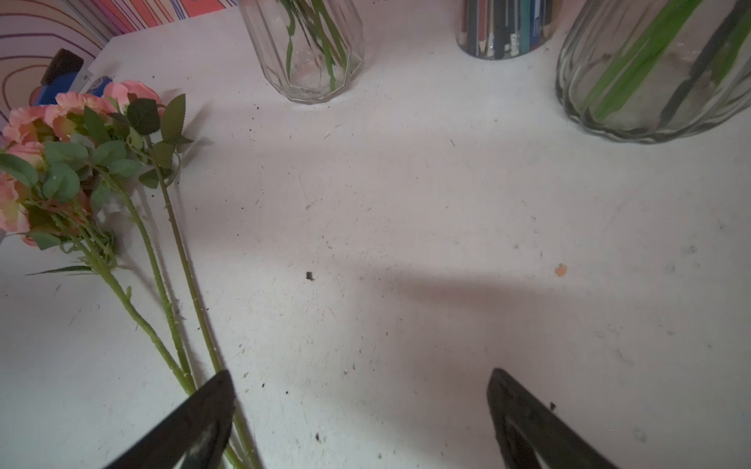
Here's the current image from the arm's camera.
Question: Compute the displacement from the fingertips to the vase located at (653, 80) in the end-effector frame. Tell me briefly.
Answer: 160 millimetres right, 94 millimetres up and 104 millimetres forward, gripper frame.

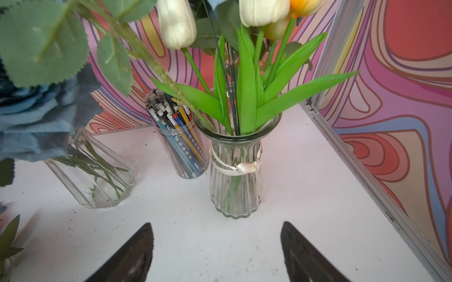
Question: Compute the displacement from the fingertips to the stem located at (292, 21) in the end-effector frame. Tell me briefly.
Answer: 59 millimetres right, 111 millimetres up and 92 millimetres forward, gripper frame.

